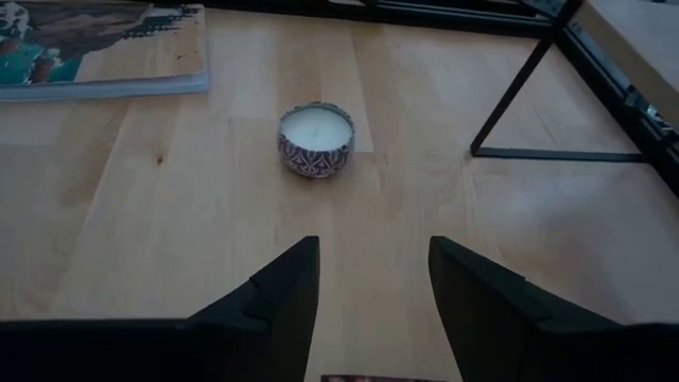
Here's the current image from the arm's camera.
Tell me the depth offset from point (x=647, y=97) to point (x=517, y=253). In centimetres, please.
roughly 9.6 cm
As seen in the photo, which lies farther from the camera: point (x=236, y=114) or point (x=466, y=272)?
point (x=236, y=114)
How much is the distance from point (x=203, y=151) to point (x=517, y=253), in centimetres?
roughly 26.6 cm
So how far away from us is point (x=587, y=185) in this picture, in centimetres?
roughly 33.0 cm
How much distance separates the camera from point (x=419, y=161), in centimetres?
roughly 31.3 cm
Find the distance between point (x=203, y=151) and the camera. In centimetres, please.
roughly 28.5 cm
Please estimate how far point (x=466, y=272) lies from point (x=587, y=185). In centimetres, please.
roughly 32.6 cm
